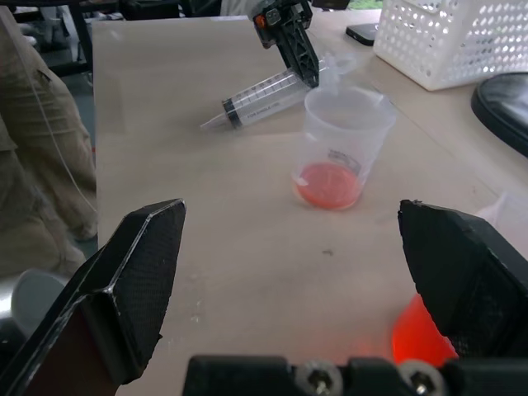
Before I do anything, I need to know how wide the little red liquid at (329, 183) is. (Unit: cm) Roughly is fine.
About 6 cm

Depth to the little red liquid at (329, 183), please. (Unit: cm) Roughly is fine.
About 29 cm

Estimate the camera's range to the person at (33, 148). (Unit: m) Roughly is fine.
About 0.80 m

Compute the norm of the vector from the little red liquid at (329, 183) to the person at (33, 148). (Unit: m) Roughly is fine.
About 0.82 m

